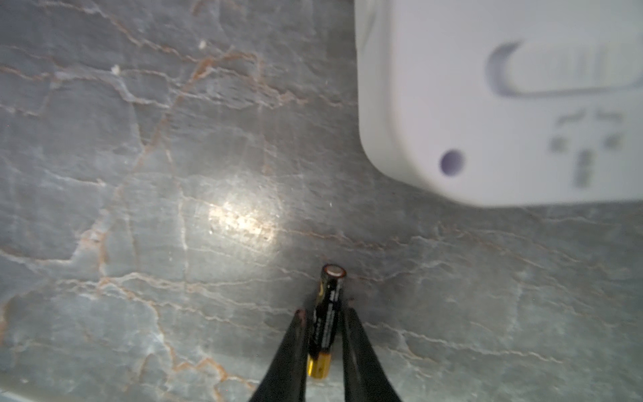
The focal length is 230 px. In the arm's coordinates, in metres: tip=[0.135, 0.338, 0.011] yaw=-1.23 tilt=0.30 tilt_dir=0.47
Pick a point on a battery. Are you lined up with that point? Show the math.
Battery: at (327, 322)
Spot straight below the gripper: (324, 324)
Gap right in the image ≈ 0.000 m
Gap up in the image ≈ 0.004 m
Image right, in the arm's axes = (cos(yaw), sin(yaw)) = (cos(-1.23), sin(-1.23)) = (0.334, -0.942)
Image up, in the arm's axes = (-sin(yaw), cos(yaw)) = (0.942, 0.334)
Move = gap right × image right + gap up × image up = 0.000 × (0.334, -0.942) + 0.004 × (0.942, 0.334) = (0.004, 0.001) m
Target = tip + move = (0.135, 0.338) + (0.004, 0.001) = (0.139, 0.339) m
Distance to move = √(0.004² + 0.001²) = 0.004 m
Lined up (within 0.02 m)? 0.004 < 0.02, so yes
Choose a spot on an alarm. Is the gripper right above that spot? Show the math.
Alarm: at (504, 115)
Spot straight below the gripper: (324, 324)
Gap right in the image ≈ 0.031 m
Gap up in the image ≈ 0.072 m
Image right, in the arm's axes = (cos(yaw), sin(yaw)) = (cos(-1.23), sin(-1.23)) = (0.334, -0.942)
Image up, in the arm's axes = (-sin(yaw), cos(yaw)) = (0.942, 0.334)
Move = gap right × image right + gap up × image up = 0.031 × (0.334, -0.942) + 0.072 × (0.942, 0.334) = (0.078, -0.005) m
Target = tip + move = (0.135, 0.338) + (0.078, -0.005) = (0.213, 0.333) m
Distance to move = √(0.078² + (-0.005)²) = 0.078 m
Lined up (within 0.02 m)? 0.078 ≥ 0.02, so no
